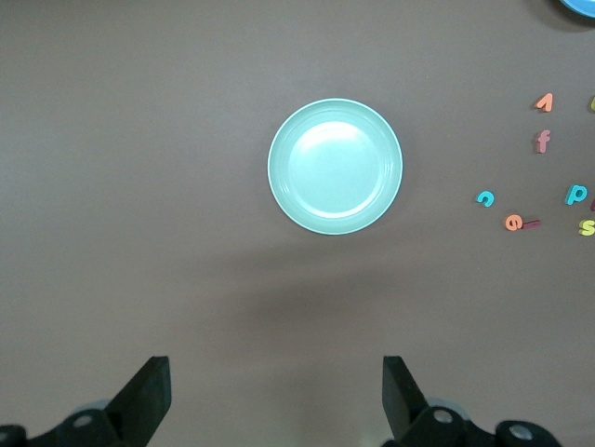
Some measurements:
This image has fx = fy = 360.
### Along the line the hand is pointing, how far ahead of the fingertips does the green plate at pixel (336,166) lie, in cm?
39.3 centimetres

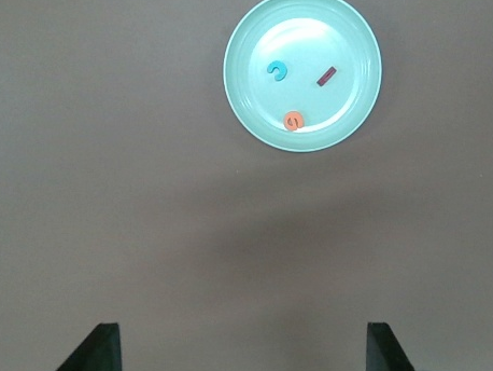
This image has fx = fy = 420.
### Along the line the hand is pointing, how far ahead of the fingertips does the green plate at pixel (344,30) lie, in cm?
37.8 centimetres

